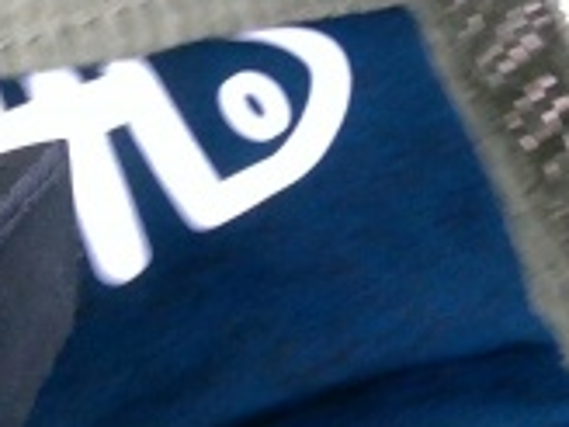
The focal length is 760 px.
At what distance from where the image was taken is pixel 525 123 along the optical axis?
25.5 centimetres

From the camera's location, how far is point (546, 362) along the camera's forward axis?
249 millimetres

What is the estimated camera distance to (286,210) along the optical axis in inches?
10.06

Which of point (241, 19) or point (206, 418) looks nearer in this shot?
point (206, 418)

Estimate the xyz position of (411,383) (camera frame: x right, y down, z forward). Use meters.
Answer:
(0.040, 0.053, 0.241)

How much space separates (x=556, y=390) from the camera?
24.3 centimetres

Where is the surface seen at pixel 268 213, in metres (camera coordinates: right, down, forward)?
(-0.005, 0.000, 0.255)

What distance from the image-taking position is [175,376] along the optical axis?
23.6 cm

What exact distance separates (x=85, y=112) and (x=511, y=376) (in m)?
0.165

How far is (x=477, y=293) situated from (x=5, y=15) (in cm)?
19.1

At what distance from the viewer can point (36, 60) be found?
0.858ft

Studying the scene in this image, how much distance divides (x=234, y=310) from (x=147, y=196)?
0.047 metres

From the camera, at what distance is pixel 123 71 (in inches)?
10.31

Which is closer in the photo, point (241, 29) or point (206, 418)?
point (206, 418)

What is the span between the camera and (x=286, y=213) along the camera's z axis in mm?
255

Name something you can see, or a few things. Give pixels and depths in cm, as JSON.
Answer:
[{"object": "folded navy shirt", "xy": [265, 310], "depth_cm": 24.5}]

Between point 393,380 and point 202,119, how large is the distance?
0.106 metres

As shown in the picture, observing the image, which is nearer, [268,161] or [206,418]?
[206,418]
